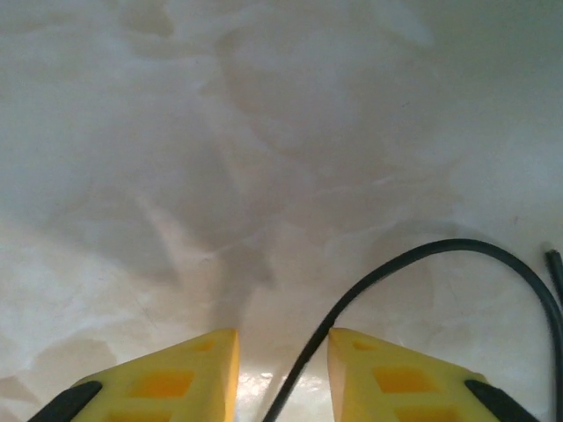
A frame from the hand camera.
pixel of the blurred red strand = Not in this picture
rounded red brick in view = No
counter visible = Yes
